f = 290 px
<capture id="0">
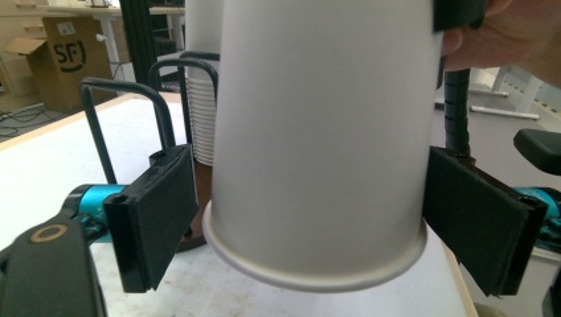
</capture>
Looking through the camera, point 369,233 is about 82mm away.
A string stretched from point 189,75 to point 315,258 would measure 248mm.
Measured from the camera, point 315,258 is 81mm away.
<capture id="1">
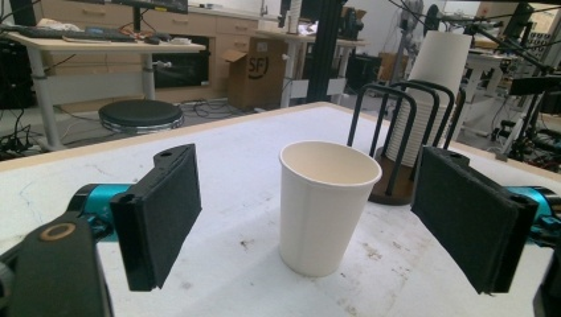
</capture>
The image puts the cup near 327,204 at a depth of 189mm.
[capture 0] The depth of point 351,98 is 63mm.
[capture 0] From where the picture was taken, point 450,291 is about 201mm away.
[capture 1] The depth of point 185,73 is 2707mm.
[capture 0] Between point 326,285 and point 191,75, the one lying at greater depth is point 191,75.
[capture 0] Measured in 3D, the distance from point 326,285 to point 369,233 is 20mm.
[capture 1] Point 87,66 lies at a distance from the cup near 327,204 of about 2263mm.
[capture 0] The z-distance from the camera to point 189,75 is 281mm.
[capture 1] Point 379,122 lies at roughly 403mm from the camera.
